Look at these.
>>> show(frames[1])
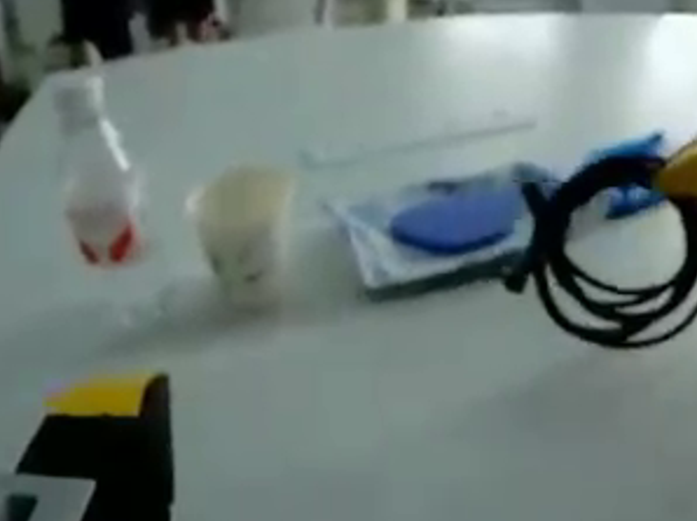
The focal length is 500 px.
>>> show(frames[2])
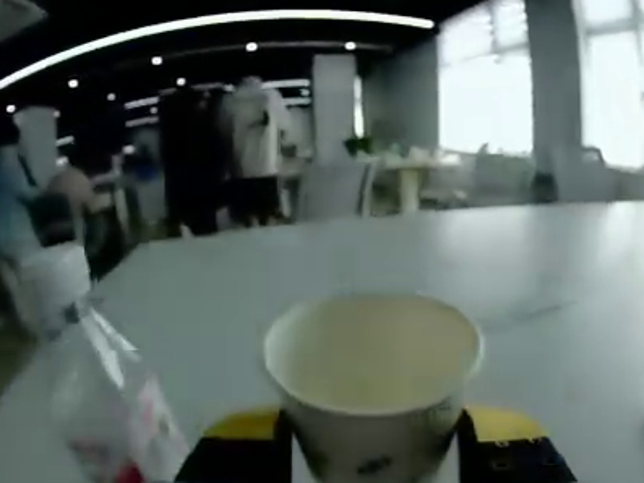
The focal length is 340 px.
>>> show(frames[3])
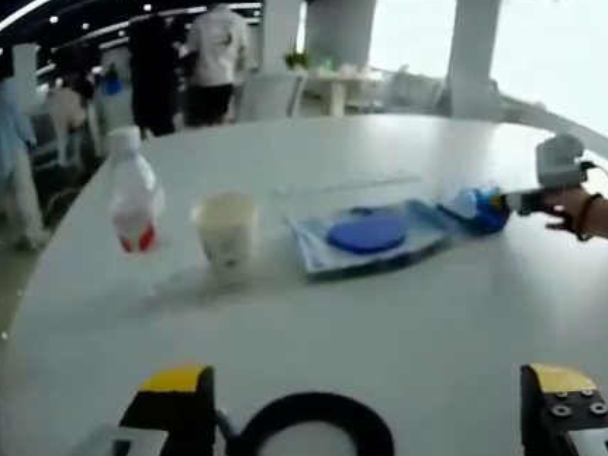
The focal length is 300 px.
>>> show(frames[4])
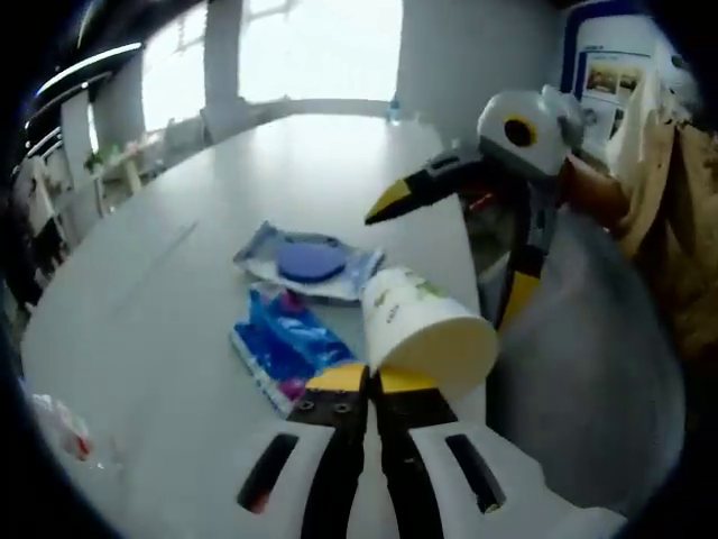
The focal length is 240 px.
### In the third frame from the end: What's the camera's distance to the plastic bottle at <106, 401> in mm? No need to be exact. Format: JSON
{"result_mm": 106}

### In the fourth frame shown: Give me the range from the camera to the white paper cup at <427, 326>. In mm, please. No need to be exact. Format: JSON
{"result_mm": 92}

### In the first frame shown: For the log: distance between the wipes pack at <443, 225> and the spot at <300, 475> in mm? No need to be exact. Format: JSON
{"result_mm": 231}

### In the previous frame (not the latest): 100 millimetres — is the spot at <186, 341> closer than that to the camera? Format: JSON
{"result": false}

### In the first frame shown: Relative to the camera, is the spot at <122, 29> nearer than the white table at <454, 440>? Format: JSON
{"result": false}

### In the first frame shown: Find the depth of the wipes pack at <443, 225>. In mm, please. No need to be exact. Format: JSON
{"result_mm": 396}

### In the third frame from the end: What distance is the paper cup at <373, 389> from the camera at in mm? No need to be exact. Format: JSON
{"result_mm": 126}

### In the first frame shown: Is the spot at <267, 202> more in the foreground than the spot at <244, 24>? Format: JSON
{"result": true}

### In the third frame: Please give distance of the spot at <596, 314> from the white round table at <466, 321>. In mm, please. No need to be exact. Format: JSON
{"result_mm": 200}

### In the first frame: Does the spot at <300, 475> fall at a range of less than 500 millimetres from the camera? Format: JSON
{"result": true}

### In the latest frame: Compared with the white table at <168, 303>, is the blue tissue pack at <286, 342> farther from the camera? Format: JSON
{"result": false}

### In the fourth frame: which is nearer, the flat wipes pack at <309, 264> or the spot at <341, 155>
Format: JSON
{"result": "flat wipes pack at <309, 264>"}

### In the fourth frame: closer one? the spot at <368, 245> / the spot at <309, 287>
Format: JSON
{"result": "spot at <309, 287>"}

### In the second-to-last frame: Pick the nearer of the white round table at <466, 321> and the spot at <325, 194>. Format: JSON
{"result": "white round table at <466, 321>"}

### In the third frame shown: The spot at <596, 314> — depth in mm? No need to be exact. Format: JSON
{"result_mm": 223}

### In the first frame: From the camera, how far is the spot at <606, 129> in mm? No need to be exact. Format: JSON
{"result_mm": 557}

